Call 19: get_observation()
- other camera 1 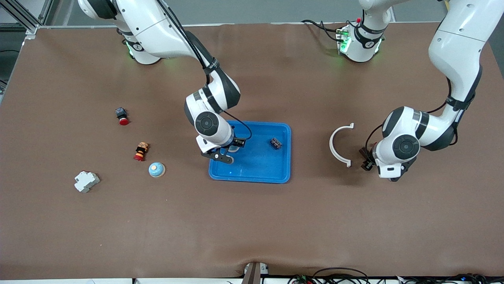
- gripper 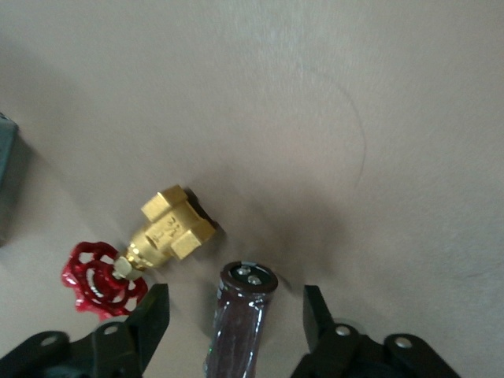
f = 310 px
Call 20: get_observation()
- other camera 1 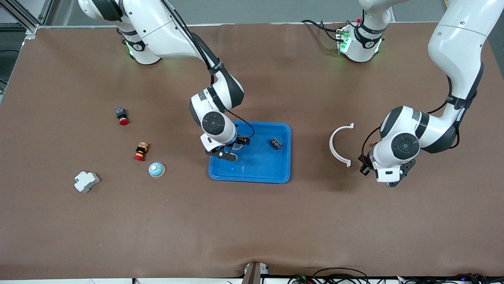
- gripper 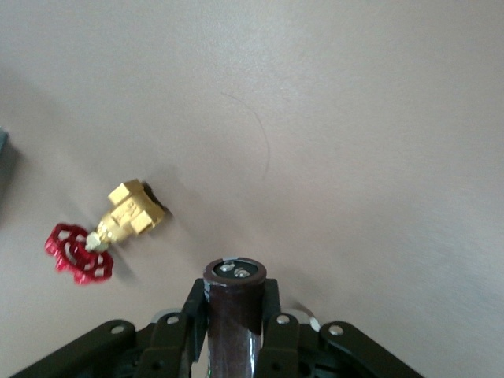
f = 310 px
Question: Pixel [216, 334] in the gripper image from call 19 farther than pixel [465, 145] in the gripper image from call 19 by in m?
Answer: 0.022 metres.

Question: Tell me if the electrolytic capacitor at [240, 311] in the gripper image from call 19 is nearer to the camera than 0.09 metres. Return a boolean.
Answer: False

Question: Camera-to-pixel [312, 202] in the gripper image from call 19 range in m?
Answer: 0.153 metres.

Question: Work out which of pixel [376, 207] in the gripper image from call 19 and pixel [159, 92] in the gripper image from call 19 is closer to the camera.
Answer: Pixel [376, 207] in the gripper image from call 19.

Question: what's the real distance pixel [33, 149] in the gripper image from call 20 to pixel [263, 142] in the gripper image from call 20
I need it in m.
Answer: 0.188 metres.

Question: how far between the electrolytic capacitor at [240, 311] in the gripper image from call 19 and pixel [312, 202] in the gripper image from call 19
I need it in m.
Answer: 0.063 metres.

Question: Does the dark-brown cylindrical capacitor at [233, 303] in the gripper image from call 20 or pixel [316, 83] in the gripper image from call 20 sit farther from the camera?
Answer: Pixel [316, 83] in the gripper image from call 20.

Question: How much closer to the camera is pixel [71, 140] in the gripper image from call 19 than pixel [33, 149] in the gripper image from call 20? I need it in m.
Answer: 0.055 metres.

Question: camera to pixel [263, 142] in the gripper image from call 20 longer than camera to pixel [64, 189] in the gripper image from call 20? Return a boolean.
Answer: False

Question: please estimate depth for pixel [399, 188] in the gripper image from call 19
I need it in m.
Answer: 0.140 metres.

